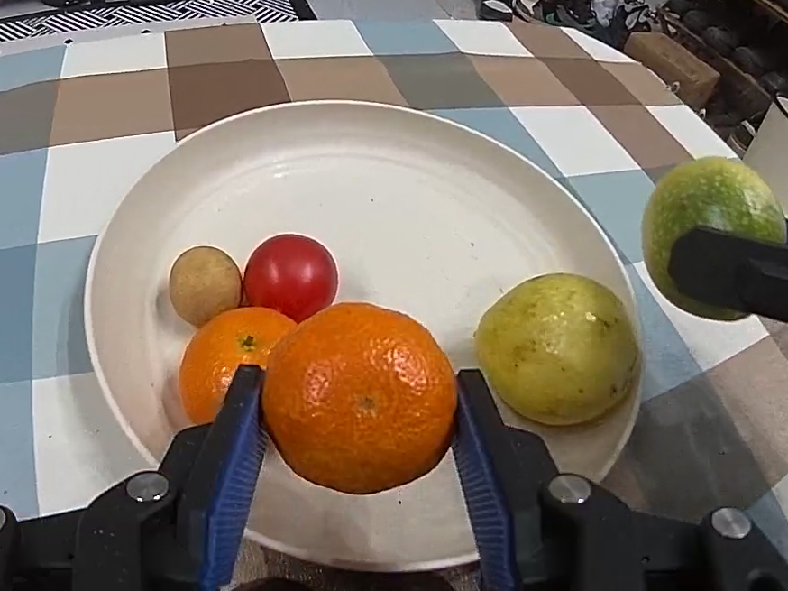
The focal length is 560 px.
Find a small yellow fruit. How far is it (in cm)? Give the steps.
Pixel: (205, 281)
Edges: (171, 300), (237, 264)
Span in pixels = √((237 − 171)² + (300 − 264)²) = 75 px
Real span ≈ 3.2 cm
Distance = focal length × real span / span in pixels = 560 × 3.2 / 75 = 23.9 cm
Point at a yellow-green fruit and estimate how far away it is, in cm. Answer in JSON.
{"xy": [555, 346], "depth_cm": 19.4}
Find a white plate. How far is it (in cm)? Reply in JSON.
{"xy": [430, 216], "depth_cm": 29.9}
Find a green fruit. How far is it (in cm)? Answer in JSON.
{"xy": [711, 191], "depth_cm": 14.0}
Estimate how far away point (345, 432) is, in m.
0.109
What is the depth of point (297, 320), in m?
0.221
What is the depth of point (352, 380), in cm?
11.2
